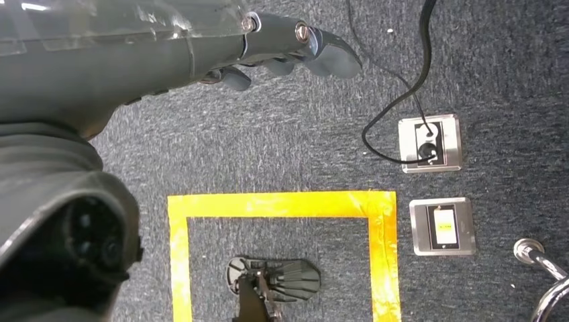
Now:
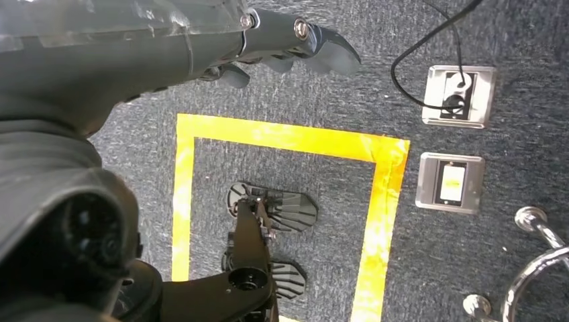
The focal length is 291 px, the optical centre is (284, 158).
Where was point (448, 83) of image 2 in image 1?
[418, 133]
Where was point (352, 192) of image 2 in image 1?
[351, 251]
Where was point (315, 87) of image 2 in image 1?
[296, 154]
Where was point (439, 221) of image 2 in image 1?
[442, 266]
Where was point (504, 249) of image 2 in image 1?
[512, 286]
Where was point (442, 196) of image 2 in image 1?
[439, 241]
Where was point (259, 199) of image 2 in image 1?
[259, 273]
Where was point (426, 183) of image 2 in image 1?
[420, 230]
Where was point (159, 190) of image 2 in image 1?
[155, 277]
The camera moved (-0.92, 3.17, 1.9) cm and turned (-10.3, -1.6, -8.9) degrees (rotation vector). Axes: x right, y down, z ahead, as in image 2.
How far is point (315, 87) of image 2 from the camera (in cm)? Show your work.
Match in image 1: (296, 154)
Lens distortion: small
Without the rotation = (296, 154) rotated by (10.3, 1.6, 8.9) degrees = (309, 104)
Parallax in y = 104 - 87 = 17 px
Pixels from centre = 104 - 158 = -54 px
Depth = (focal length * move down - pixels from centre * move ahead) / parallax = (291 * 3.17 - (-54) * 1.9) / 17 = (922.47 - (-102.6)) / 17 = 1025.07 / 17 = 60.3 cm
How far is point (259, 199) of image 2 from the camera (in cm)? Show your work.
Match in image 1: (259, 273)
Lens distortion: small
Without the rotation = (259, 273) rotated by (10.3, 1.6, 8.9) degrees = (256, 212)
Parallax in y = 212 - 199 = 13 px
Pixels from centre = 212 - 158 = 54 px
Depth = (focal length * move down - pixels from centre * move ahead) / parallax = (291 * 3.17 - 54 * 1.9) / 13 = (922.47 - 102.6) / 13 = 819.87 / 13 = 63.1 cm
